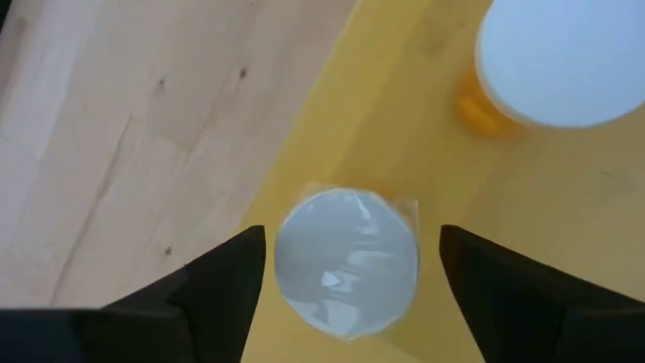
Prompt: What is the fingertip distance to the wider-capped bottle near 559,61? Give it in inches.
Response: 3.0 inches

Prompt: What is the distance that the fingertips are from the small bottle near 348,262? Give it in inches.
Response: 0.5 inches

